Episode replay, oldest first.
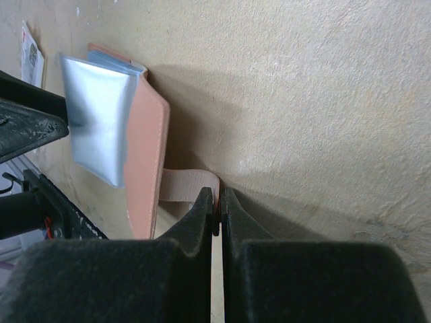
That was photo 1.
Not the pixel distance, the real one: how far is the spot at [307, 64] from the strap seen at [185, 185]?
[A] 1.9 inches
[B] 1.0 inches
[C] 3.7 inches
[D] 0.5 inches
[C]
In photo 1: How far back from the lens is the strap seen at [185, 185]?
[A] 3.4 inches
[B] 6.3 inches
[B]
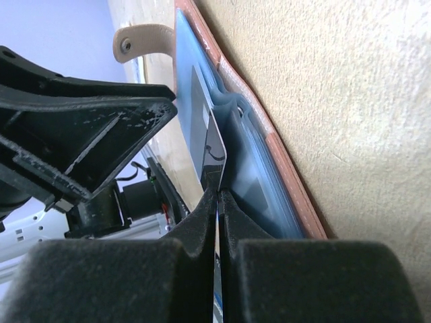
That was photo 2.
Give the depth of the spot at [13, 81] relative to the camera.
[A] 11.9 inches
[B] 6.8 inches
[B]
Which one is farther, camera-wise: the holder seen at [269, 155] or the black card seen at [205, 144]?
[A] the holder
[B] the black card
[B]
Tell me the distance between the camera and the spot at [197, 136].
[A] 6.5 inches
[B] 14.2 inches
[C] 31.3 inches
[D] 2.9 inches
[A]
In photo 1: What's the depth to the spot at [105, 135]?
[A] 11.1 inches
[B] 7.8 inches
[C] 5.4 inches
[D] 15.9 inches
[B]
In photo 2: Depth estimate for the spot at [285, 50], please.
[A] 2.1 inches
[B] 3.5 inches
[B]
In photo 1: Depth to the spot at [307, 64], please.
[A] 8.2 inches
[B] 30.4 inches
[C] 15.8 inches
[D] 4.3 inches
[D]
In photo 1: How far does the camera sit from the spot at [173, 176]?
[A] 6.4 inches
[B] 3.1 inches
[A]
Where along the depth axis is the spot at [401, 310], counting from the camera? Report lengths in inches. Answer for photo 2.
1.2 inches
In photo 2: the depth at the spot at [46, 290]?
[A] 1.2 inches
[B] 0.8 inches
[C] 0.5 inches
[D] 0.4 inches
[A]
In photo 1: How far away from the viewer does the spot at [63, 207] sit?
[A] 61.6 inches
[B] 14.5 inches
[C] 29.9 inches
[B]
